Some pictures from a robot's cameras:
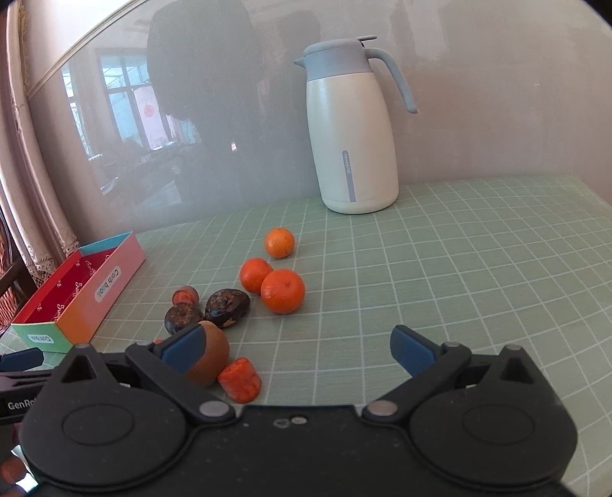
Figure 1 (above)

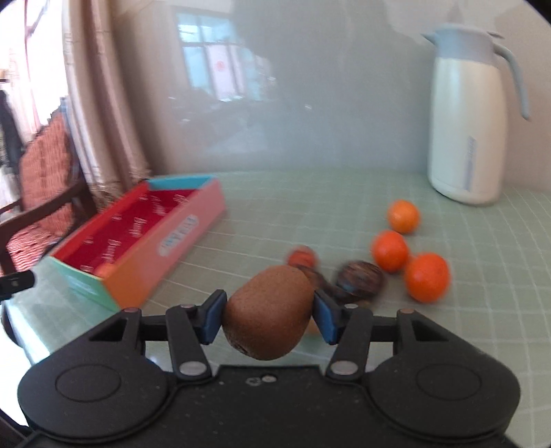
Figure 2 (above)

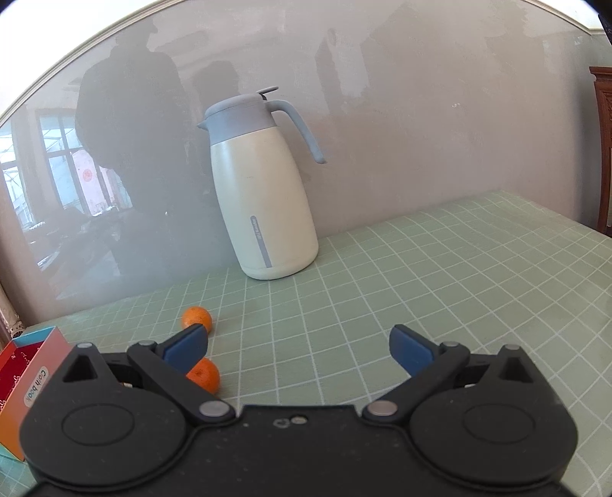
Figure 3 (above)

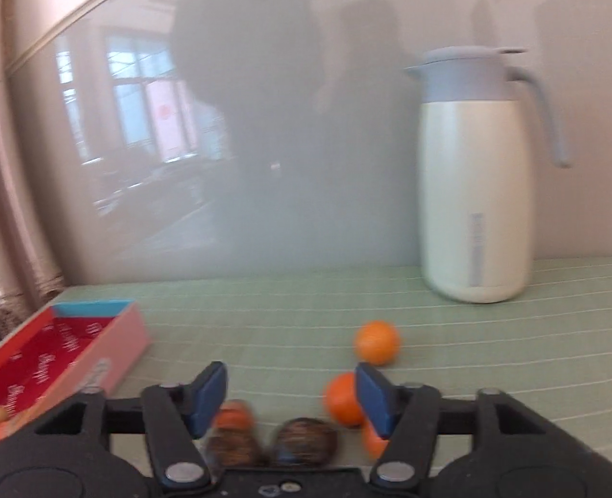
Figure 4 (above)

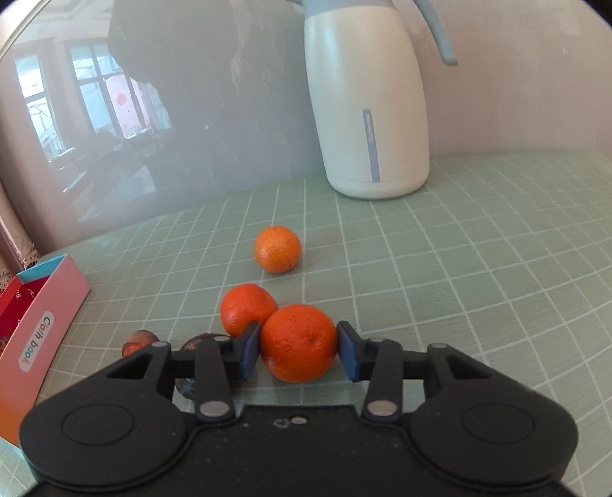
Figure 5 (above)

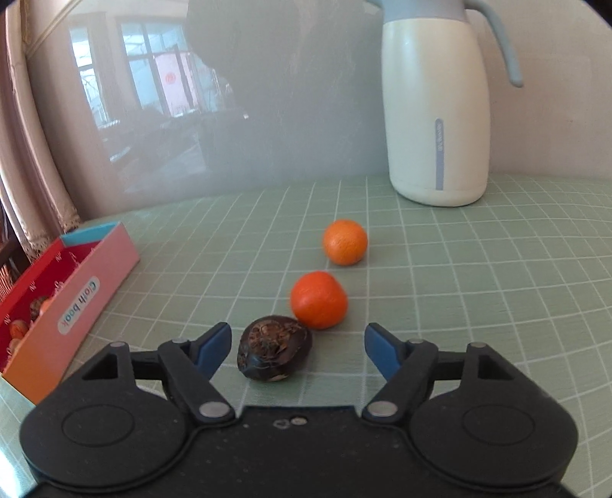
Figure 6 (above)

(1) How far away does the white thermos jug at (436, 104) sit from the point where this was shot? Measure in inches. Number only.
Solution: 9.0
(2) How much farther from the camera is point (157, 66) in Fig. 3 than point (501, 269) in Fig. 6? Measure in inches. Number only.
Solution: 7.2
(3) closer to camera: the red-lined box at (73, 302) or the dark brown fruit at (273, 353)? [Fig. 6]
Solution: dark brown fruit
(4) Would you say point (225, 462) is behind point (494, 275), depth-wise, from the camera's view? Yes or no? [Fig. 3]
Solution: No
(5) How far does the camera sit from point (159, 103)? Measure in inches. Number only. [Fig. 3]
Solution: 16.3
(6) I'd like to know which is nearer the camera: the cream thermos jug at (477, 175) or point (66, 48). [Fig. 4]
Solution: cream thermos jug at (477, 175)
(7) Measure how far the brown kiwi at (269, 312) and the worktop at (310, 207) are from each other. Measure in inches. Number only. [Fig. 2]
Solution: 11.0
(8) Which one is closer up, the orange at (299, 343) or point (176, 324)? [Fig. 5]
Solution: orange at (299, 343)
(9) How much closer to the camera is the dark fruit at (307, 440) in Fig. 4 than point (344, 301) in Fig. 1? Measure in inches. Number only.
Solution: 2.9
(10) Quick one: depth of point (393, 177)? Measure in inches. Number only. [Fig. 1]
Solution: 16.3
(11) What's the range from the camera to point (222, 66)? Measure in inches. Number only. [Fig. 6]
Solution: 14.1
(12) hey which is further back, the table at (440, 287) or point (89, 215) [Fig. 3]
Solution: point (89, 215)
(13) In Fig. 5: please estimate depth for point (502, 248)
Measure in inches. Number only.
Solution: 7.9
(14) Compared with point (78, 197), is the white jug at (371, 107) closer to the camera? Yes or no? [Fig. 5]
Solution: Yes
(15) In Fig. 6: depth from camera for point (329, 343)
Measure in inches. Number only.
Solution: 7.4
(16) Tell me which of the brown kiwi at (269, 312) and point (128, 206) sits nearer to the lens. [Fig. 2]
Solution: brown kiwi at (269, 312)
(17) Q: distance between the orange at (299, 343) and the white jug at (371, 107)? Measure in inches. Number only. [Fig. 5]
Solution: 8.9
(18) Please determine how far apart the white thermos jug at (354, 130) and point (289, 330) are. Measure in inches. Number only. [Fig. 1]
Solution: 11.0
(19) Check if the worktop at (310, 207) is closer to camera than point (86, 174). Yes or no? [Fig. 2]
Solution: Yes
